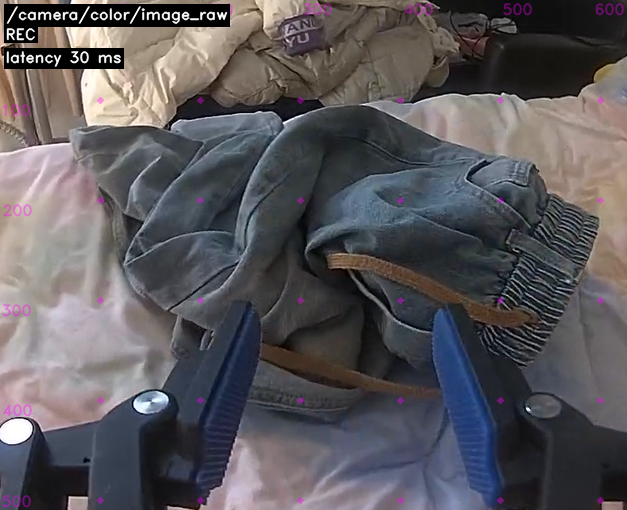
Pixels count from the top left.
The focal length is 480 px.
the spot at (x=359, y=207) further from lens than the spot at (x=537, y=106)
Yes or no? no
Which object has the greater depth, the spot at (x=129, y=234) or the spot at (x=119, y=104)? Probably the spot at (x=119, y=104).
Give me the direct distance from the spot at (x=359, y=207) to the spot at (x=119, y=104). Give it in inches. My estimate is 29.4 in.
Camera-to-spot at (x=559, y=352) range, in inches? Close to 14.9 in.
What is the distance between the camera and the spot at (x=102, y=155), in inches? 16.8 in, roughly.
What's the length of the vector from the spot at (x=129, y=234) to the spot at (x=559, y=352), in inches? Roughly 15.8 in.
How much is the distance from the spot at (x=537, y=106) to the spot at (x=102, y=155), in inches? Approximately 26.0 in.
